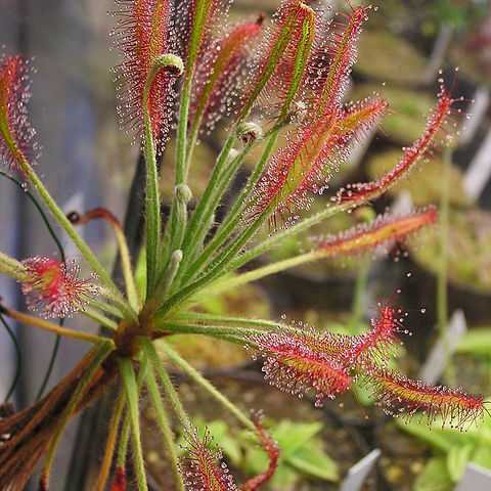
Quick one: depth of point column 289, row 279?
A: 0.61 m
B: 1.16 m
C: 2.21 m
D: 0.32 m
A
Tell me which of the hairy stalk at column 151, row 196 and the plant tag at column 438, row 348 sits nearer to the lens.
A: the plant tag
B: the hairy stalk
B
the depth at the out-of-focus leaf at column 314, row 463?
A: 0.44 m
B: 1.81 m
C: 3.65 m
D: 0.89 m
A
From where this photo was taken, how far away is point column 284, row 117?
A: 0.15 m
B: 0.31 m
B
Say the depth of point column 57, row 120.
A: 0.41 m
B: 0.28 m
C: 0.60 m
A
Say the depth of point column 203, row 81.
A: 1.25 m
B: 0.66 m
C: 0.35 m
C
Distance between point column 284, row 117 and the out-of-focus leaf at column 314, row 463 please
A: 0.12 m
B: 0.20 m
B
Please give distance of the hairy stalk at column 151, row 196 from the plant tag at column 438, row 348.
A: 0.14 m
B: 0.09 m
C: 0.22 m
C
